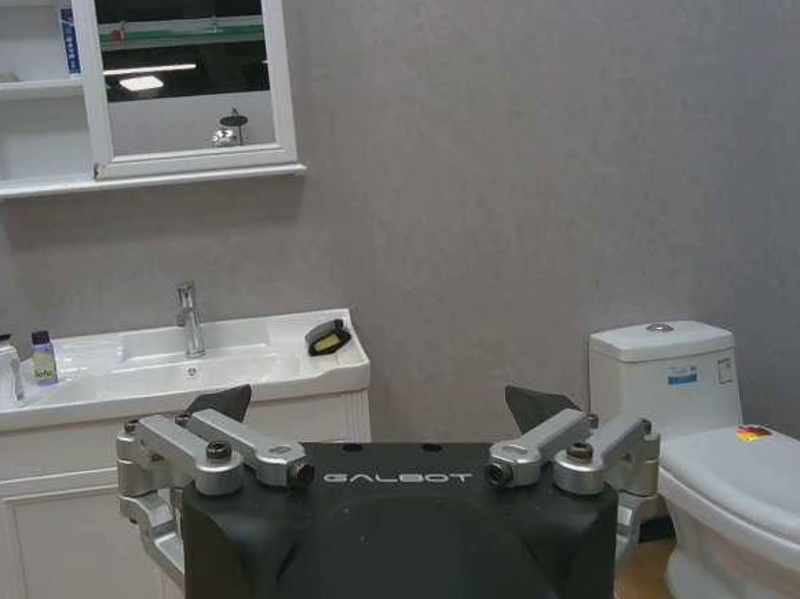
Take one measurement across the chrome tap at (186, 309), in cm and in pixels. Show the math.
True span ≈ 19.3 cm
Opposite edges: (182, 282), (194, 357)
Span in the image = √((194 − 182)² + (357 − 282)²) = 76 px
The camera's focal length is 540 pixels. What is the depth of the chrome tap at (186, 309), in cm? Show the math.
Depth = focal length × true span / span in the image = 540 × 19.3 / 76 = 137.1 cm
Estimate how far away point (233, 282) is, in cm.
141.8
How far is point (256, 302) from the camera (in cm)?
143.0
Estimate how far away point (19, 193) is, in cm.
122.1
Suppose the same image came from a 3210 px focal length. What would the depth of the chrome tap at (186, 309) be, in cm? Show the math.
Depth = focal length × true span / span in the image = 3210 × 19.3 / 76 = 815.2 cm
